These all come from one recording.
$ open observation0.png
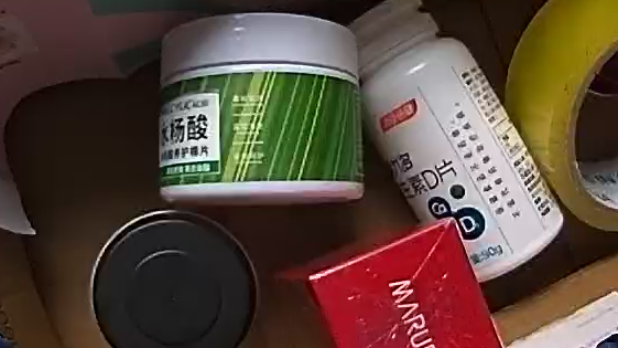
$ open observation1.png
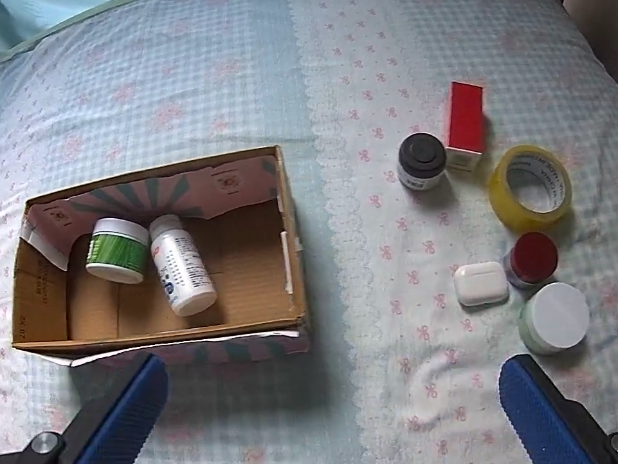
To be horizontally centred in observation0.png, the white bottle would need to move left.
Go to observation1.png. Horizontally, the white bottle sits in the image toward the left.
